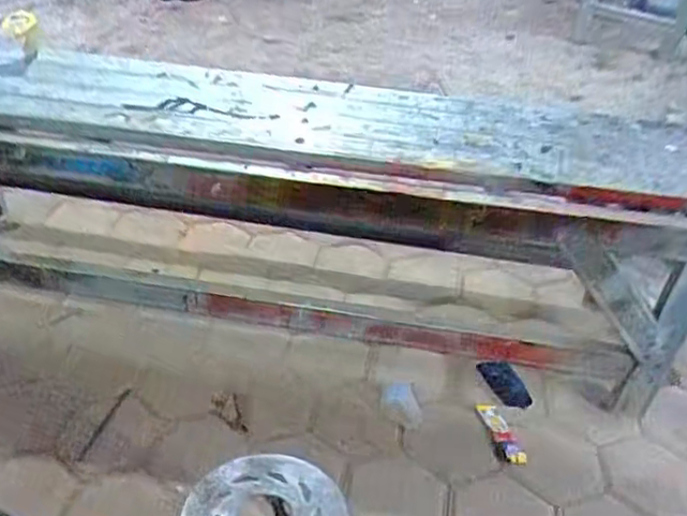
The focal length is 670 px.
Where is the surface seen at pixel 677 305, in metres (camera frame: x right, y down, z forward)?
(0.613, 0.089, 1.267)

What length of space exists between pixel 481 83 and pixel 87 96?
4.788 ft

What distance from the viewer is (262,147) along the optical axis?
1.238 meters

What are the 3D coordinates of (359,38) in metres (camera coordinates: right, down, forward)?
(0.051, -0.756, 2.361)

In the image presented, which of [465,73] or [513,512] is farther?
[465,73]

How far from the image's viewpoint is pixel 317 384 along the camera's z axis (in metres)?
1.561

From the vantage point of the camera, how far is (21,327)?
159.4cm

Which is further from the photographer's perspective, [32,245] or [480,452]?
[32,245]

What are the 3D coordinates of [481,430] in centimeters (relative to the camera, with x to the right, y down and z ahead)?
(28.3, 35.6, 137.1)

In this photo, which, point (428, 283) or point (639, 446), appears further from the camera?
point (428, 283)

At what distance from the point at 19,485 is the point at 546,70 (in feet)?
7.083

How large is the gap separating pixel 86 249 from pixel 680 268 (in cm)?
147.5

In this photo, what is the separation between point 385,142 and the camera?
1.227 meters

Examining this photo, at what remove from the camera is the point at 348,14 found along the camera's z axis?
234.7cm

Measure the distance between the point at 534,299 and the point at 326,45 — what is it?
4.585 ft

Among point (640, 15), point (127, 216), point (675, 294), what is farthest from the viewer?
point (640, 15)

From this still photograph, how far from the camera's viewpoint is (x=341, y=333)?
145.2 cm

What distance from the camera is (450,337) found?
54.94 inches

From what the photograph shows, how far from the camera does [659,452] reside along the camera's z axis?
53.39 inches

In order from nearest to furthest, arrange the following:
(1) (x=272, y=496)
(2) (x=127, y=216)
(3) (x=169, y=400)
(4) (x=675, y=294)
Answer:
(1) (x=272, y=496) → (4) (x=675, y=294) → (3) (x=169, y=400) → (2) (x=127, y=216)

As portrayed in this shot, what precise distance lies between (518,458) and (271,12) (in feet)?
6.297

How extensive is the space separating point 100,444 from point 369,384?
2.083 feet

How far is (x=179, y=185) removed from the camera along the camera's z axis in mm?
1251
